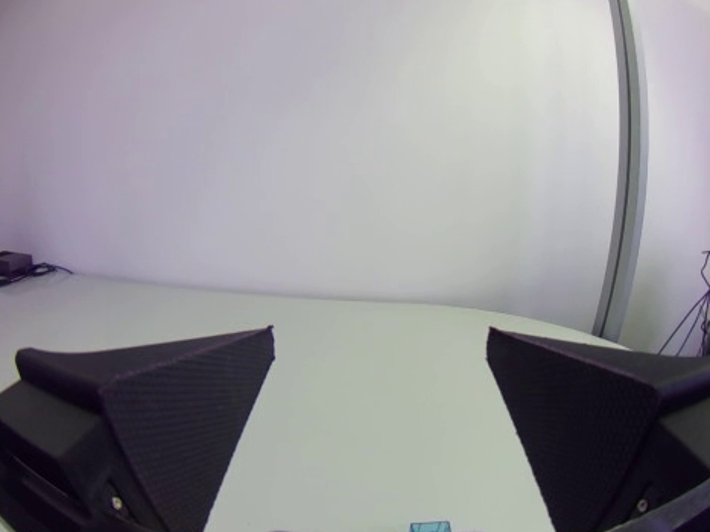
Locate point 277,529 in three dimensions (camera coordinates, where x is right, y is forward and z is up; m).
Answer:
(-0.070, 0.222, -0.220)

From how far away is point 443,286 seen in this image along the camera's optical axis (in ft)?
2.669

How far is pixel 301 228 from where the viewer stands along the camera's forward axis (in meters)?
0.785

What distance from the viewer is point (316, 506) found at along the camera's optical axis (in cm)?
25.3

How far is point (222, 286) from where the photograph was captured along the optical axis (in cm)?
82.6

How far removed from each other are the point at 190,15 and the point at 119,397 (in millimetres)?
977

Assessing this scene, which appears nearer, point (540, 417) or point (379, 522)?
point (540, 417)

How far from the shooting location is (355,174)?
0.751 m

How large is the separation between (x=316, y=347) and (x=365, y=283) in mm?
276

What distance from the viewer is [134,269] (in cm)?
82.2

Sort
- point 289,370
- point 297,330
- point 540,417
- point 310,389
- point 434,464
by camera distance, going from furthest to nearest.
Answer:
1. point 297,330
2. point 289,370
3. point 310,389
4. point 434,464
5. point 540,417

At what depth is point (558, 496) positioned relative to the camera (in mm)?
60

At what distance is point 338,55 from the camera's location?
681 mm

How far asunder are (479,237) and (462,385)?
424 mm

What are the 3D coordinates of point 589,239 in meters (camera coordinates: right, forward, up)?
(0.625, 0.775, 0.065)

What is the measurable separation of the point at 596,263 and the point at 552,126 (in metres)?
0.398

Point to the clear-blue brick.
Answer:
(431,528)

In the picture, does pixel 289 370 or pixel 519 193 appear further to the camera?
pixel 519 193
